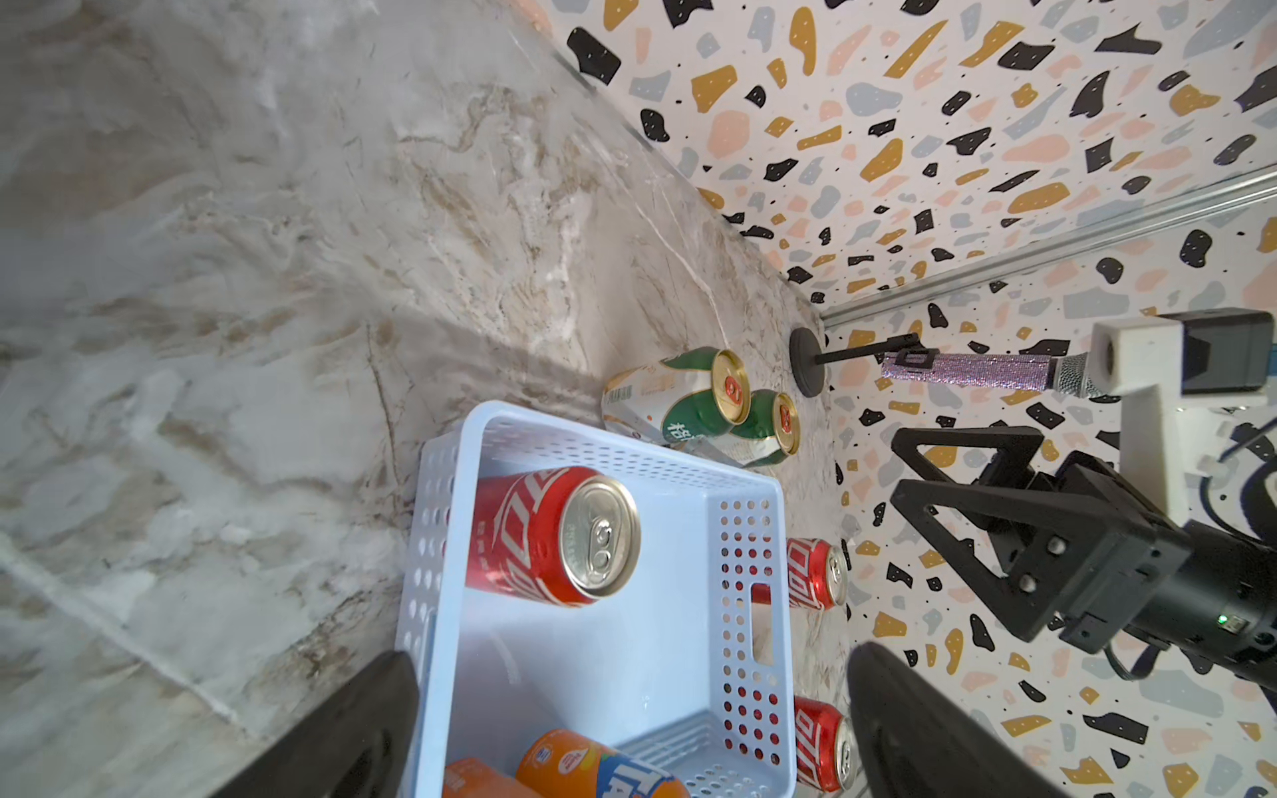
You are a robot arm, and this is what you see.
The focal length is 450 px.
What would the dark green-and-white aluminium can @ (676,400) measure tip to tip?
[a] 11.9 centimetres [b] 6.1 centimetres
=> [a]
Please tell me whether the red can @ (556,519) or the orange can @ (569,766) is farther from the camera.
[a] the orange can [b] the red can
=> [a]
